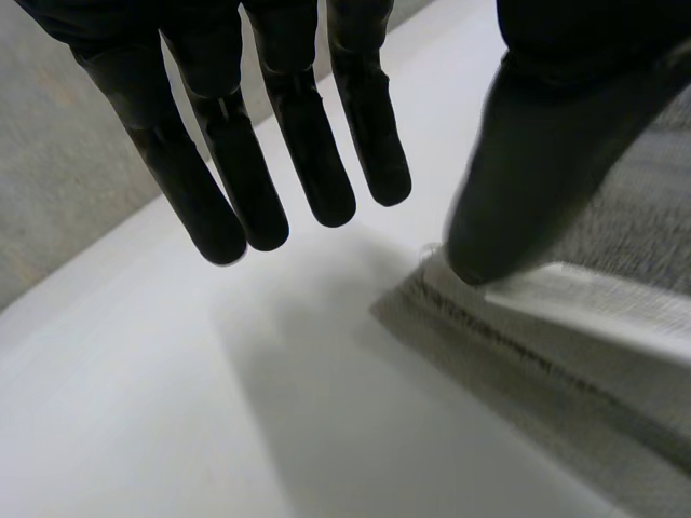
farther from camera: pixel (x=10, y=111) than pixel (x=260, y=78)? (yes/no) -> No.
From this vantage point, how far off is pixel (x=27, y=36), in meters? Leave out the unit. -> 0.428
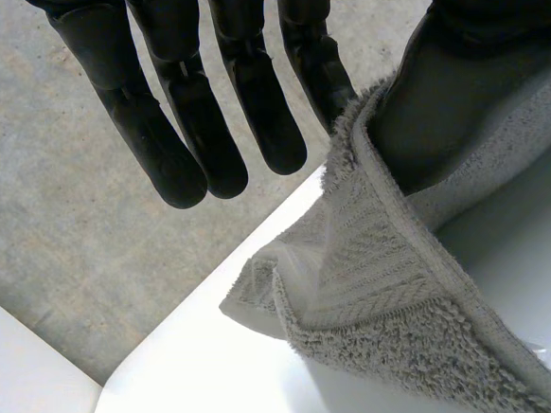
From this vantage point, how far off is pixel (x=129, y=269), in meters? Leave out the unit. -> 0.617
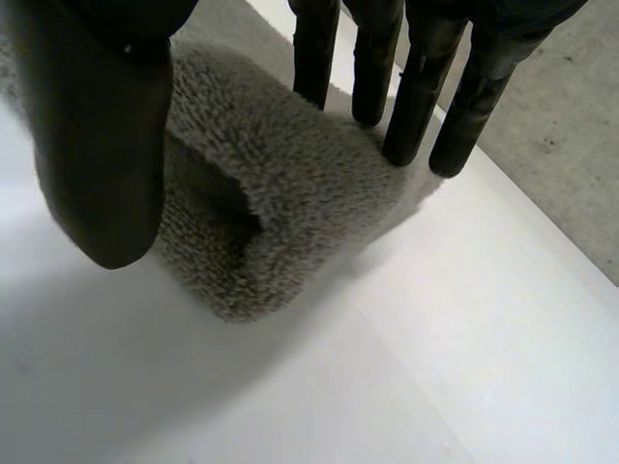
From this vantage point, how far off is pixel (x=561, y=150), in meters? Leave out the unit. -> 0.571
